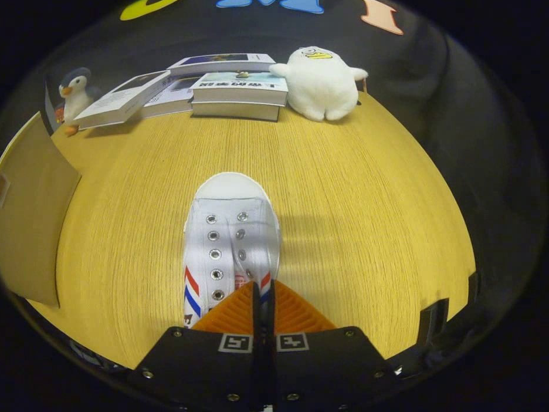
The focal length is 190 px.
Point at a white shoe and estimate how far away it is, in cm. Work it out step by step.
Pixel: (229, 236)
Edges: (183, 250), (279, 250)
Size in pixels = 279 − 183 = 96 px
True size ≈ 7.9 cm
Distance from the camera = focal length × true size ÷ size in pixels = 190 × 7.9 ÷ 96 = 15.6 cm
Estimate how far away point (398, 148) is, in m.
0.32
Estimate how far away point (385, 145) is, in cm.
31.2
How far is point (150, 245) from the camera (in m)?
0.19
